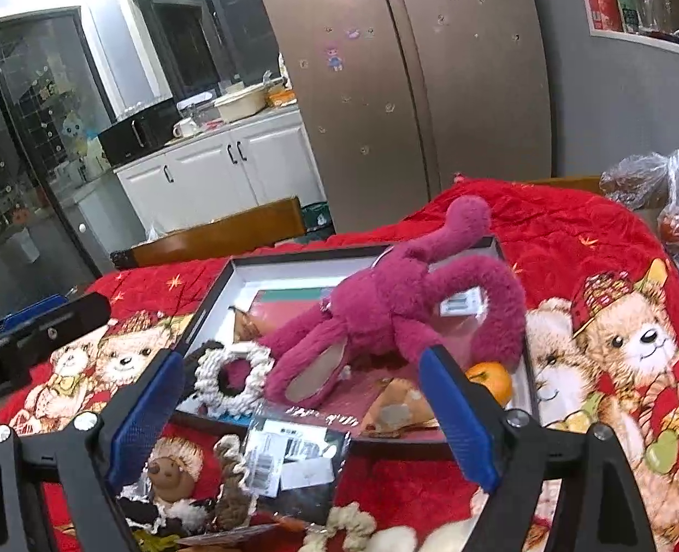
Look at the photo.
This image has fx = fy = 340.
> Taking depth into account, what's the distance between the spot at pixel (214, 501) and the spot at pixel (72, 357)?
approx. 34.8cm
> Guess how far the spot at pixel (214, 501) is from the lens.
approx. 19.8cm
> camera to the spot at pixel (543, 173) distance pls
approx. 105.3cm
> depth of the spot at pixel (499, 38)
approx. 78.4cm
> Going by depth from the camera, is the spot at pixel (99, 42) the nearer one relative to the spot at pixel (110, 326)? (Y/N)
N
> Nearer to camera: the spot at pixel (287, 101), or the spot at pixel (72, 357)?
the spot at pixel (72, 357)
